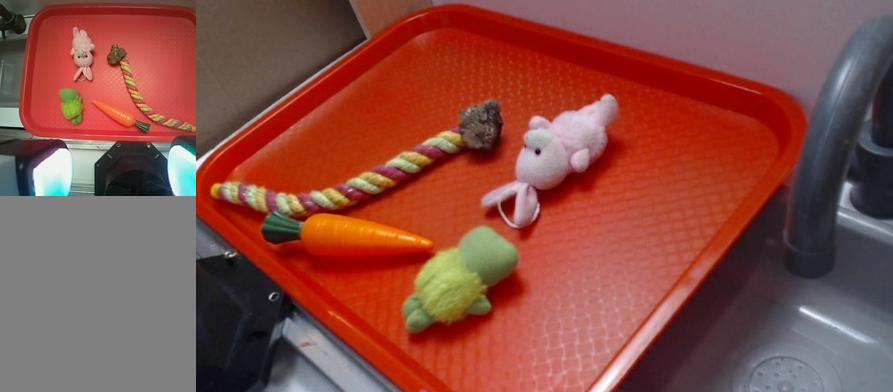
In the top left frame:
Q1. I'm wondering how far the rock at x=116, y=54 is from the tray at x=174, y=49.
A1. 143 millimeters.

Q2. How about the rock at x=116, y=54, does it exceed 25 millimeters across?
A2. Yes.

